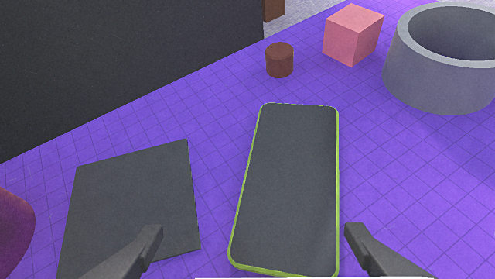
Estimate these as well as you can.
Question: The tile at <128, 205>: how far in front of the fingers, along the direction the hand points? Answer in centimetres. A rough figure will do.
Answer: 5 centimetres

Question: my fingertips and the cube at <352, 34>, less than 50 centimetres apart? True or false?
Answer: true

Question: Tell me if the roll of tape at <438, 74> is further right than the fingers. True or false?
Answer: true

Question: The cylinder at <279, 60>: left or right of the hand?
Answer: right

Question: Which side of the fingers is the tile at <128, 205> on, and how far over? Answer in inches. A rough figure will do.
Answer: 4 inches left

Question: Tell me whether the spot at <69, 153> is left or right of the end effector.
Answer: left

